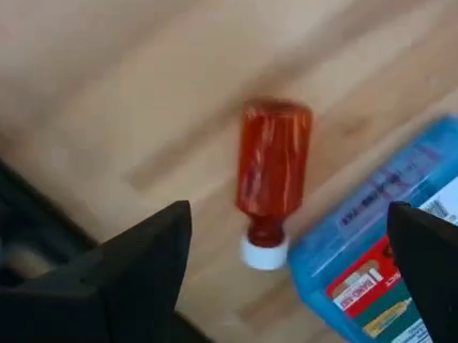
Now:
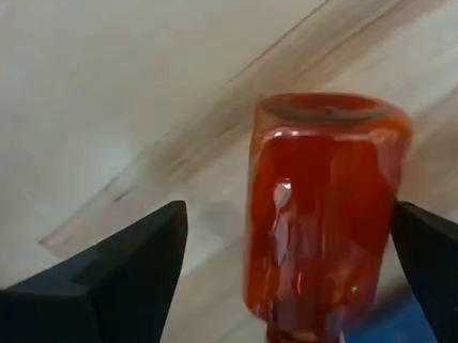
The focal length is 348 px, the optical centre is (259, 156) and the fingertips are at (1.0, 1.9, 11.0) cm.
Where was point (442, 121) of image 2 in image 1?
[334, 115]
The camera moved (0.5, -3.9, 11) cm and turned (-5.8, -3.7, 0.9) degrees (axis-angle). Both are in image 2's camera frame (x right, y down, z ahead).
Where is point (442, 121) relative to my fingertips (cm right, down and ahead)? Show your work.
Match in image 1: (334, 115)
Lens distortion: small
Corrected for the turn = (334, 115) rotated by (5.8, 3.7, -0.9) degrees = (358, 76)
Shift in x = 358 − 442 = -84 px
Pixels from centre = 358 − 259 = 99 px
Depth = (focal length × move right − pixels from centre × move ahead) / shift = (348 × 0.5 − 99 × 11) / (-84) = (174 − 1089) / (-84) = -915 / (-84) = 10.9 cm
Right of the camera = (x − centre x) × depth / focal length = (442 − 259) × 10.9 / 348 = 5.7 cm
Down from the camera = (y − centre y) × depth / focal length = (121 − 156) × 10.9 / 348 = -1.1 cm
From the fingertips = (right, down, depth) − fingertips = (5.7, -1.1, 10.9) − (1.0, 1.9, 11.0) = (4.7, -3.0, -0.1) cm
Between the fingers? no
